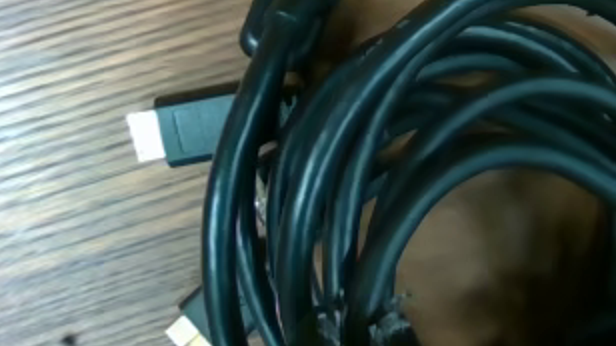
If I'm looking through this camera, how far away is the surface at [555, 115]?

Roughly 5.0 in.

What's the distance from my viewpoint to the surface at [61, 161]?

Roughly 5.8 in.

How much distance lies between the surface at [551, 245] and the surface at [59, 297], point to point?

Roughly 4.5 in.

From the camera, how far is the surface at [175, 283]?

Roughly 6.0 in.

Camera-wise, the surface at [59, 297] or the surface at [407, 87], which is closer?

The surface at [407, 87].

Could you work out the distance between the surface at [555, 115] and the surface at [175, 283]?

Roughly 3.6 in.

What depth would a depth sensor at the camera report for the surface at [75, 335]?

Roughly 6.1 in.

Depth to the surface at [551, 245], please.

Roughly 5.9 in.

